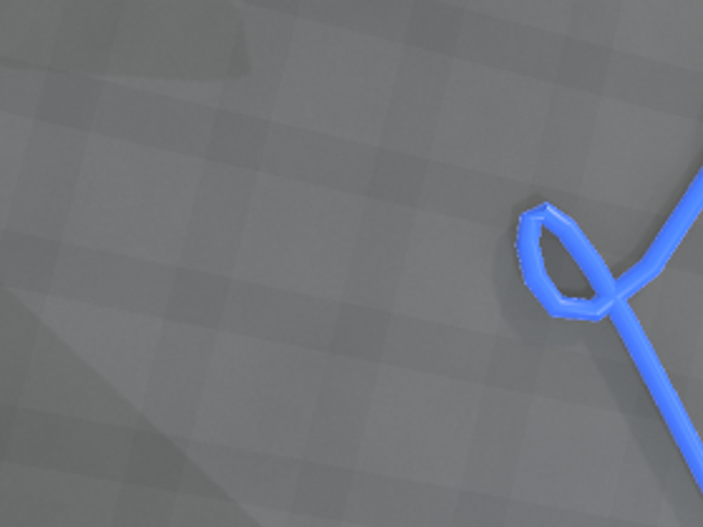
1. Where along the depth axis is the spot at [245, 253], counting from the camera?
A: 22.9 cm
B: 38.4 cm
C: 8.2 cm
D: 13.7 cm
A
2. Could you estimate how far the spot at [505, 447] is from the camera?
A: 47.5 cm
B: 23.0 cm
B
3. Along the viewing direction, how far away is the spot at [376, 429]?
A: 45.4 cm
B: 23.0 cm
B
4. Estimate how far the spot at [215, 520] lies from the spot at [376, 429] in the physical scene.
A: 3.2 cm
B: 1.6 cm
A
5. For this image, determine the depth of the spot at [296, 167].
A: 22.9 cm
B: 47.1 cm
A
6. Can you tell how far the spot at [215, 520] is from the camera?
A: 12.2 cm
B: 43.4 cm
C: 23.1 cm
D: 81.8 cm
C
